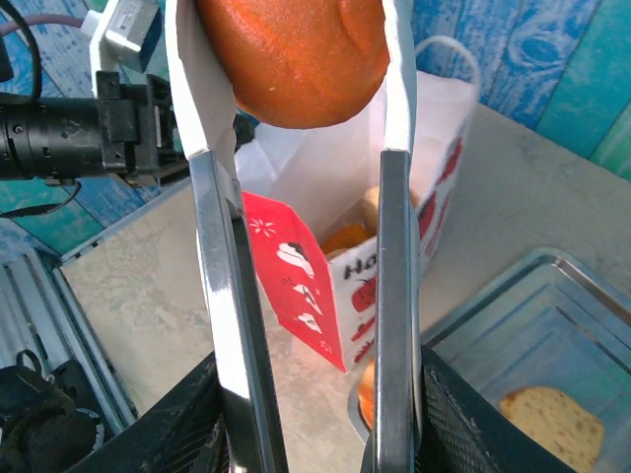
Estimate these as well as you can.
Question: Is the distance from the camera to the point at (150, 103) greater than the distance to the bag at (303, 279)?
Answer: no

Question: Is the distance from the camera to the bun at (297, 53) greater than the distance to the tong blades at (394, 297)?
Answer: yes

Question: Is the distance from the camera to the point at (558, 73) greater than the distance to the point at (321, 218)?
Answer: yes

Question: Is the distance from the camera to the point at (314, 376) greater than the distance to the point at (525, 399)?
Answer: yes

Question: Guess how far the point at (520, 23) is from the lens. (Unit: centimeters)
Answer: Maybe 56.6 centimeters.

